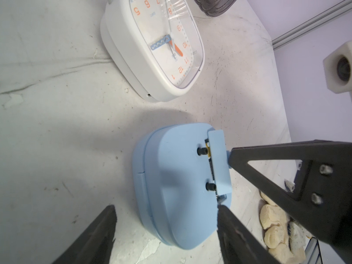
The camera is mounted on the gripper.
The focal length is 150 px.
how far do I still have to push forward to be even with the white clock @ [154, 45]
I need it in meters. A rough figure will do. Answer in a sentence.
To be level with the white clock @ [154, 45], the gripper must still advance 0.08m.
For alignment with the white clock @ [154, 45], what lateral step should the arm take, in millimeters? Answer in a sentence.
The side-to-side move that centers the gripper on the white clock @ [154, 45] is 11mm left.
